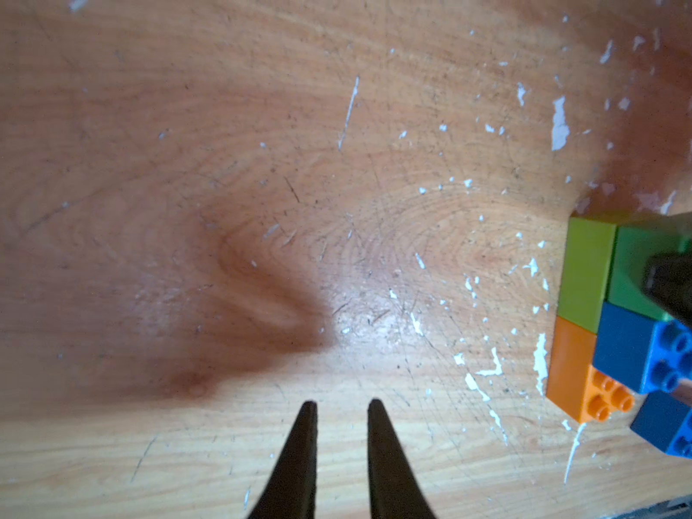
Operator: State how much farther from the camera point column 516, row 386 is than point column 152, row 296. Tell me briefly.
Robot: It's 63 mm deeper.
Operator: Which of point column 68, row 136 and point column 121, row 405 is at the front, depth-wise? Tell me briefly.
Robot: It's point column 68, row 136.
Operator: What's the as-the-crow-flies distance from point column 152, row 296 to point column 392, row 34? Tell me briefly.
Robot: Estimated: 111 mm.
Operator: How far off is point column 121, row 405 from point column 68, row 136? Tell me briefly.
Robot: About 81 mm apart.
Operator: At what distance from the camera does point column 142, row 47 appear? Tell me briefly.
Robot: 76 mm, roughly.
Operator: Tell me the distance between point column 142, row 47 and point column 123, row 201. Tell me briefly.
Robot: 40 mm or so.
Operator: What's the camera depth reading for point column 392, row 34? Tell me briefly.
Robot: It's about 94 mm away.
